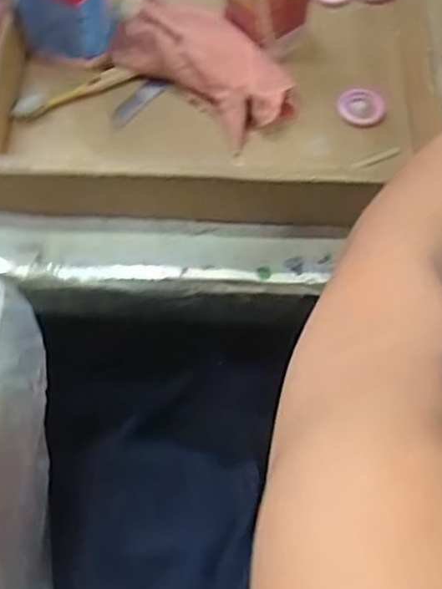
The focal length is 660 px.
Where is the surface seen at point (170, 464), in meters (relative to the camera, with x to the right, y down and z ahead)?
(-0.041, 0.135, 0.524)

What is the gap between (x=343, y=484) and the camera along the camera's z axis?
0.181 m

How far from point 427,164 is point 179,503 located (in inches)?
11.89

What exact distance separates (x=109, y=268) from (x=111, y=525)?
0.633ft

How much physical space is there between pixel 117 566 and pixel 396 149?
38.3 centimetres

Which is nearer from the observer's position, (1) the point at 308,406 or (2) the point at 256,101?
(1) the point at 308,406

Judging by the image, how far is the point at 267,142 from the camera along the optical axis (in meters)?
0.538

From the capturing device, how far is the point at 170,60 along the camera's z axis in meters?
0.553

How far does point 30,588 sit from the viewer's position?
0.503 m

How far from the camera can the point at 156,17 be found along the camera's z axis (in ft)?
1.933

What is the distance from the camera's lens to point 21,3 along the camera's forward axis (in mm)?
531

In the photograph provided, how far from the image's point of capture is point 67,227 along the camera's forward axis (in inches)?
19.97

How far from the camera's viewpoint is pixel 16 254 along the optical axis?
0.488 m

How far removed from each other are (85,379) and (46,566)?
0.494 feet

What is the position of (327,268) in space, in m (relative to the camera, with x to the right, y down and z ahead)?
(0.077, -0.019, 0.489)

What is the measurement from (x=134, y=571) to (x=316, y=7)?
50.9 centimetres

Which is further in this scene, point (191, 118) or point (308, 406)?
point (191, 118)

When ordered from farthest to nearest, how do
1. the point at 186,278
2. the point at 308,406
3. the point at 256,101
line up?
the point at 256,101 → the point at 186,278 → the point at 308,406

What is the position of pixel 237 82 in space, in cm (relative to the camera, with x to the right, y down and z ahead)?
(1.3, -17.4, 54.2)

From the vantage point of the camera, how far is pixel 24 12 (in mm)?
538

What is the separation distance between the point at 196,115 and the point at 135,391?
23.8 cm

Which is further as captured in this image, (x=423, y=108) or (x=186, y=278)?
(x=423, y=108)

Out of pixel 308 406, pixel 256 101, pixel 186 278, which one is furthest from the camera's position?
pixel 256 101
